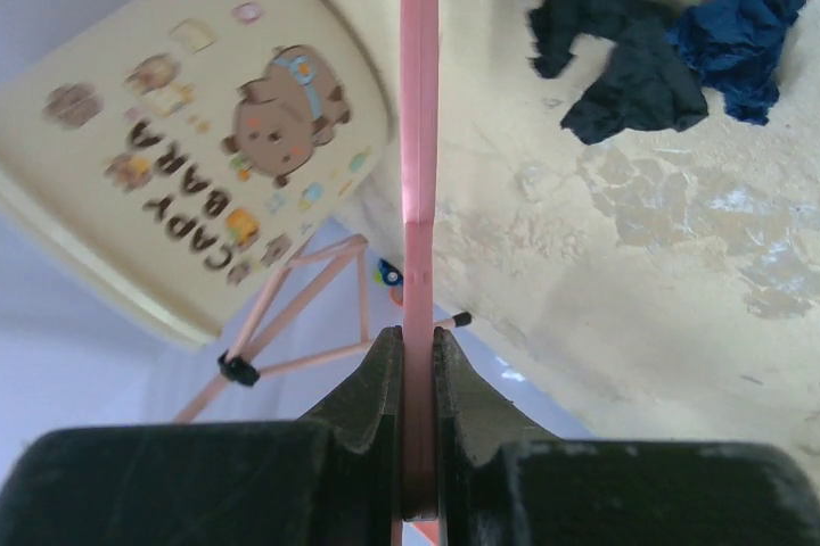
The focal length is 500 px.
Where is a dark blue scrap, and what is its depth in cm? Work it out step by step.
Pixel: (726, 34)
Endpoints: (667, 31), (778, 62)
Span in pixels = sqrt((778 - 667)^2 + (62 - 31)^2) = 115 px
True span ≈ 3.9 cm
Depth = focal length * true span / span in pixels = 500 * 3.9 / 115 = 17.0 cm
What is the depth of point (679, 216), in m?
0.271
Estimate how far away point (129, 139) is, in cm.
29.6
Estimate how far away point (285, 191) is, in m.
0.356
